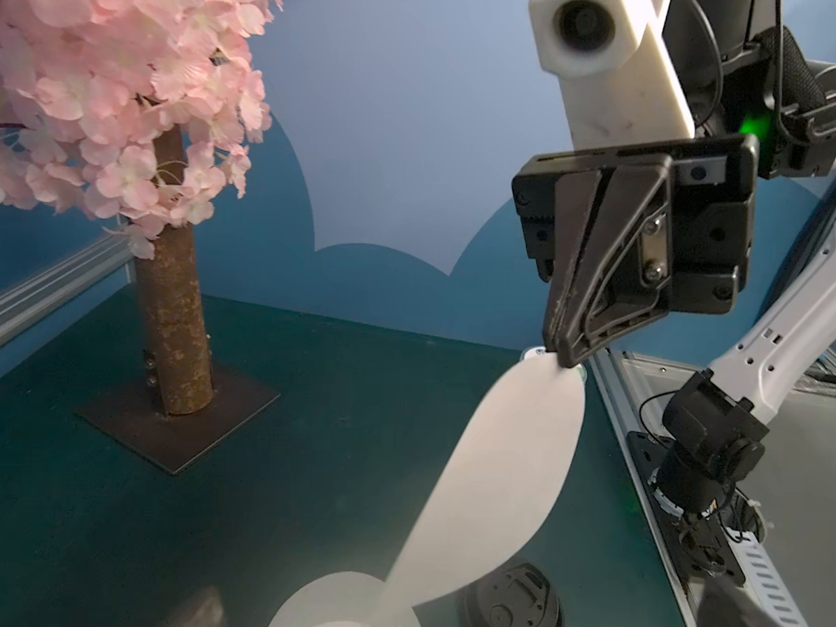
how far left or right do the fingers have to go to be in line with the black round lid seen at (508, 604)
40 millimetres right.

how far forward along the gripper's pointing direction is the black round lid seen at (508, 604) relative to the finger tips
Approx. 183 millimetres.

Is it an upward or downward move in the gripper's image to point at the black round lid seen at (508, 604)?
Down.

